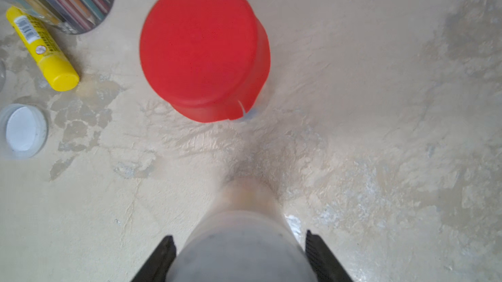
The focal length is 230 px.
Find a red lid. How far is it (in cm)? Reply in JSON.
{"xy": [204, 50], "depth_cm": 12.2}
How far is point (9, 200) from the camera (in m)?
0.25
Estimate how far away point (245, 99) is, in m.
0.13
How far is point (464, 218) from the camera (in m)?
0.18
